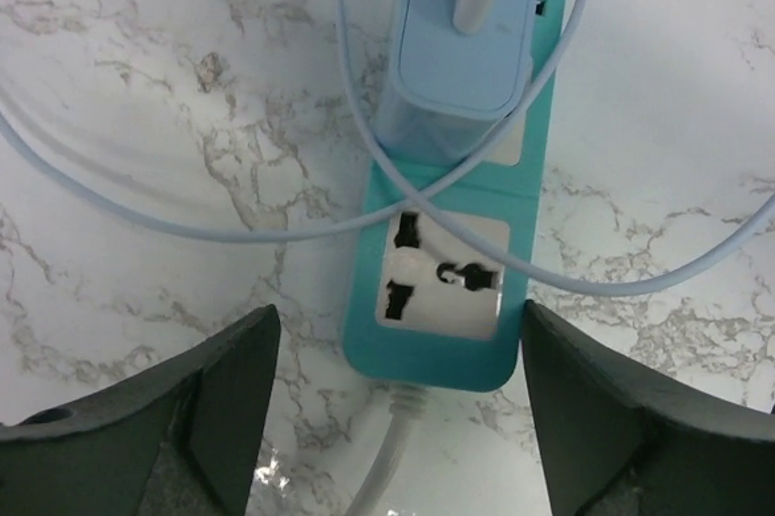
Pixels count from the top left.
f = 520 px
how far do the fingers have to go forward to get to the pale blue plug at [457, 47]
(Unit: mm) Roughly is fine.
Around 16 millimeters.
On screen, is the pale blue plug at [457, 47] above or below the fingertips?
Above.
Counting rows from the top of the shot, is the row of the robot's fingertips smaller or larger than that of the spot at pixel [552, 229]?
Larger.
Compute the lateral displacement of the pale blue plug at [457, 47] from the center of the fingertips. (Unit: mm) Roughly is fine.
Right 12 millimeters.
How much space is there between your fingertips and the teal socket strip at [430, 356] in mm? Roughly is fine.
Around 16 millimeters.
